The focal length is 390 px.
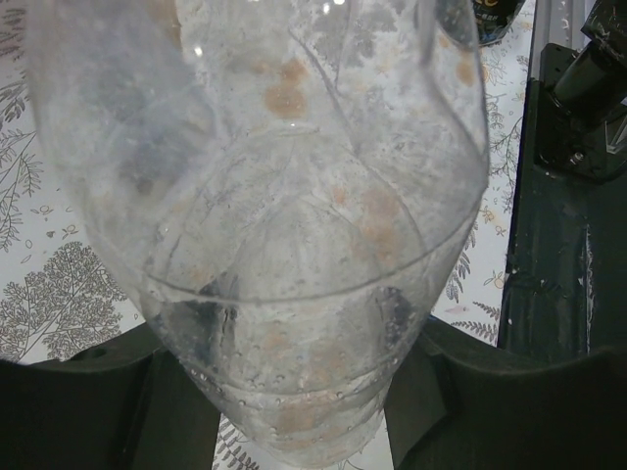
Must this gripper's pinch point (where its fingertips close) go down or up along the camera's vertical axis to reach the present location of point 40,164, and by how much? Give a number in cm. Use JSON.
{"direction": "up", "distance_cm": 7.9}

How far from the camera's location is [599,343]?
0.963 ft

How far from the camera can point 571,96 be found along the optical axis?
390 mm

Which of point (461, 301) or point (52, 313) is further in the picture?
point (461, 301)

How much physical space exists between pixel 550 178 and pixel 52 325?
43.9 centimetres

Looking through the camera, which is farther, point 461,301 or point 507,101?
point 507,101

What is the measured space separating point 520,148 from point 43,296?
437 millimetres

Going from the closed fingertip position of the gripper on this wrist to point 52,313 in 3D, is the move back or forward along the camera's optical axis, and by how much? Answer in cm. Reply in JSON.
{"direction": "forward", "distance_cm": 10.8}

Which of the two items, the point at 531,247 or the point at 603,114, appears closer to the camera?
the point at 531,247

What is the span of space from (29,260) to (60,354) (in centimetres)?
7.5

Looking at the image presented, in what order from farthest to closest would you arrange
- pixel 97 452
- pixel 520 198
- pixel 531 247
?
pixel 520 198
pixel 531 247
pixel 97 452

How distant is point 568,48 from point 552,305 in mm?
343

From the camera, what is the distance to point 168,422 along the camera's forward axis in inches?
3.12

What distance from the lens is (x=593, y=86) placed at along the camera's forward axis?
37.1cm

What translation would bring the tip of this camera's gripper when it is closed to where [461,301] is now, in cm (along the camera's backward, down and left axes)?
(-14.7, 3.0, -12.2)

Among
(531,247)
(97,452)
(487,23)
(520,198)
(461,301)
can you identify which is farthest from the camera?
(487,23)

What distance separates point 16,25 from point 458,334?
1.612 ft

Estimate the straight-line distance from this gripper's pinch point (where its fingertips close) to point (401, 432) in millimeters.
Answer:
66

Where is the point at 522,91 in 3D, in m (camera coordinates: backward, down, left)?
(-0.422, -0.163, -0.240)

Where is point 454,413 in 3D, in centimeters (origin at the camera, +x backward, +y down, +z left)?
(-6.1, 2.8, -2.4)

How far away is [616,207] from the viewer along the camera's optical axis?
36.0cm

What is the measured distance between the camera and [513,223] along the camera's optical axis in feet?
1.117

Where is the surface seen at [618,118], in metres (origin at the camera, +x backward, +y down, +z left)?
(-0.411, -0.130, -0.339)

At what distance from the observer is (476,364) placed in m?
0.067

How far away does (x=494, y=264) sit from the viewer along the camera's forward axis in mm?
315

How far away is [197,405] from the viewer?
99mm

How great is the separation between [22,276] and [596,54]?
1.709ft
